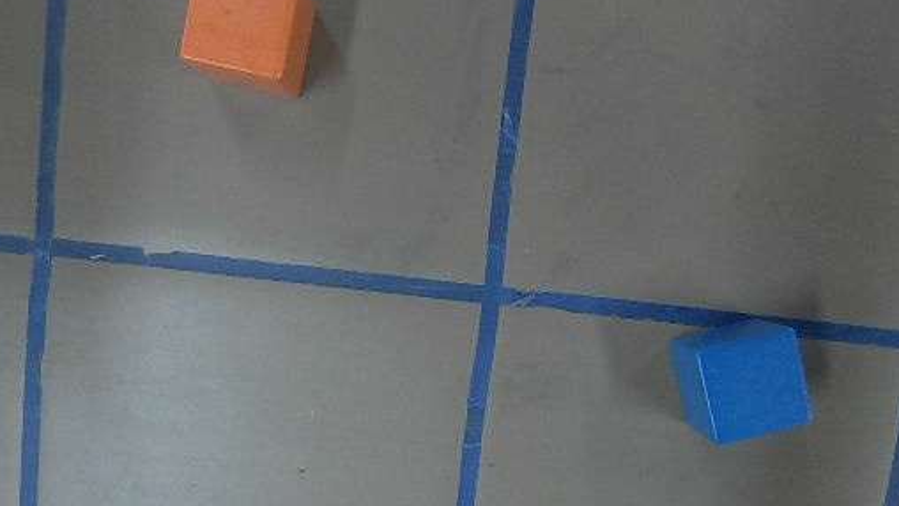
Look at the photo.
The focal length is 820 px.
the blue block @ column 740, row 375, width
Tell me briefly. Edge to edge, the blue block @ column 740, row 375 spans 2.4 in.
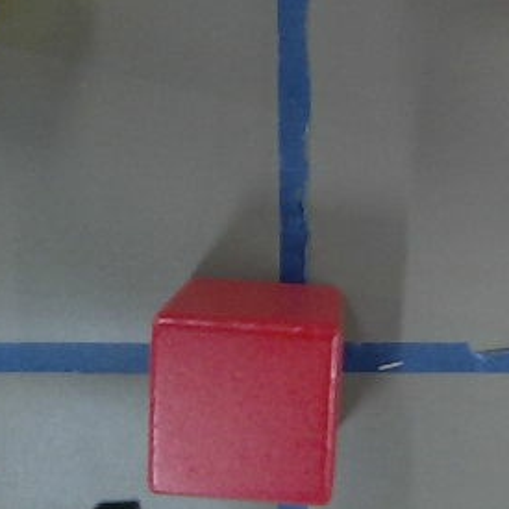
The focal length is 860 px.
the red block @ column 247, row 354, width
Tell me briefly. Edge to edge, the red block @ column 247, row 354 spans 1.9 in.
